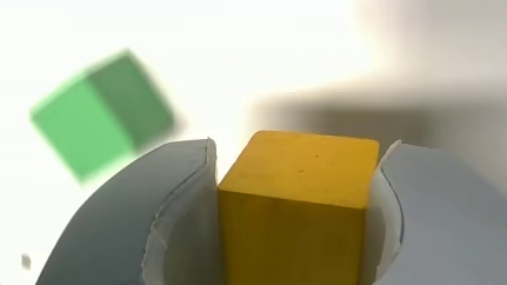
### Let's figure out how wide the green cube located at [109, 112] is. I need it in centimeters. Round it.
Approximately 4 cm.

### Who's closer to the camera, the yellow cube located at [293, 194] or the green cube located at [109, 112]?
The yellow cube is in front.

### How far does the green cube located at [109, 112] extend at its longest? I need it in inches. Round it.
2 in.

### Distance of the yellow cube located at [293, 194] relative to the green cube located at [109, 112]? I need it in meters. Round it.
approx 0.11 m

